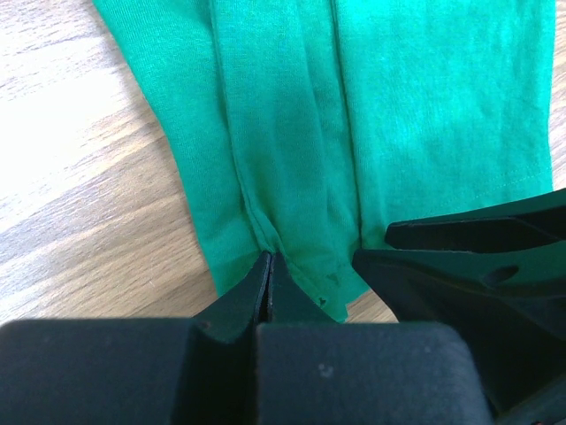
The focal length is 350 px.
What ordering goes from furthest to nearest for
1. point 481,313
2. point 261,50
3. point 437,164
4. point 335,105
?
point 437,164 → point 335,105 → point 261,50 → point 481,313

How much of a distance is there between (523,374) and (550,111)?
18.4 centimetres

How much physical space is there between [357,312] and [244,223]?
0.084 metres

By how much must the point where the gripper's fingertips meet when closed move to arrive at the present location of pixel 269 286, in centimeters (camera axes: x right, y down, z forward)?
(0.1, 0.2, -4.4)

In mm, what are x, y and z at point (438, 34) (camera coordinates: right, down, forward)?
(71, -84, 158)

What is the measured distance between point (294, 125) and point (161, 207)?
0.198ft

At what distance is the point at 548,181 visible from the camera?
7.93 inches

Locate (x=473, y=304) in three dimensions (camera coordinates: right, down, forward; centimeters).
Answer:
(5.5, 2.5, 10.0)

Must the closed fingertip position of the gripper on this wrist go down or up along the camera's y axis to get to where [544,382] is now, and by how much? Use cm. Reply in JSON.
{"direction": "down", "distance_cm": 2.5}

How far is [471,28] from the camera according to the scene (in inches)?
6.50

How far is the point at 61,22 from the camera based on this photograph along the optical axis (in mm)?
107

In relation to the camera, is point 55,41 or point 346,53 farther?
point 346,53

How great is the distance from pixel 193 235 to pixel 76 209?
0.137 ft

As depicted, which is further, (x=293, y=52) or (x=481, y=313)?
(x=293, y=52)

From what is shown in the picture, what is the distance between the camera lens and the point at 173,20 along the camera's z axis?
11.5 cm

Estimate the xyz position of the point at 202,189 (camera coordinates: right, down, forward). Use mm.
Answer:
(-31, -10, 131)

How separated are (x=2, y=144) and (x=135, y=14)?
0.059 meters

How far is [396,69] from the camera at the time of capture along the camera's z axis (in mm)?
154

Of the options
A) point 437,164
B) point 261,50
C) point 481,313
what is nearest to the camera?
point 481,313

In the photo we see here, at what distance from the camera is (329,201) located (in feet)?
0.504

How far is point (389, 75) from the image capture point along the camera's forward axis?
153mm

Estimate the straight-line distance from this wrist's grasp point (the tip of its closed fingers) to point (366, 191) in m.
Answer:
0.054

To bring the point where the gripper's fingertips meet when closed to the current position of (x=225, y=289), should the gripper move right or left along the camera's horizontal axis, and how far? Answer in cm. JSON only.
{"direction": "left", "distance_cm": 1.9}

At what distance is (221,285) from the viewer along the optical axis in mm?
145

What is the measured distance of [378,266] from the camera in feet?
0.454

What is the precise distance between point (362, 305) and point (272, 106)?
112 millimetres
